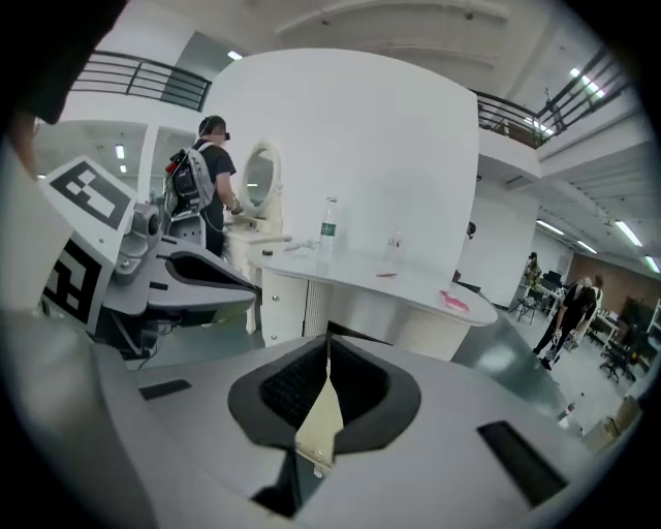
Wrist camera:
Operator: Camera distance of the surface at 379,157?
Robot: 90.4 cm.
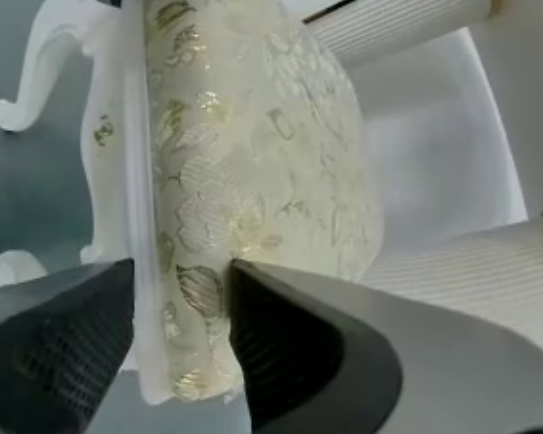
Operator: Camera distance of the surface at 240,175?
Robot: 12.0 cm.
